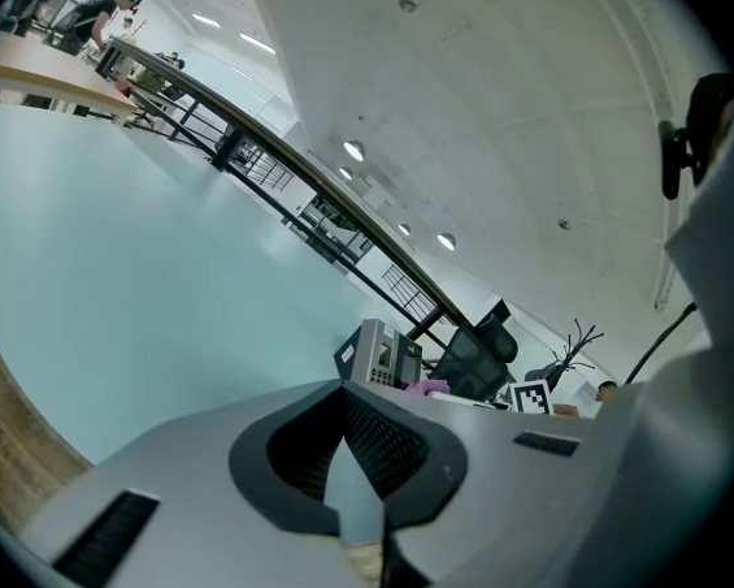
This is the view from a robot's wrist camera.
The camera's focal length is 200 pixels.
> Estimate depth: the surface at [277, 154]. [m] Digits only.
0.689
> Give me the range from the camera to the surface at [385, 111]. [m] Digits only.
3.156
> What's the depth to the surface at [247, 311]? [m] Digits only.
0.249
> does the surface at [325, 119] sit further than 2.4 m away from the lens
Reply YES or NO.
YES.
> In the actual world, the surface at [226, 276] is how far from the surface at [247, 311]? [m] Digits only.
0.072
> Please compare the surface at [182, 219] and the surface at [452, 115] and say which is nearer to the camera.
surface at [182, 219]
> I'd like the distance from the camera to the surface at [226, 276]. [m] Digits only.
0.260
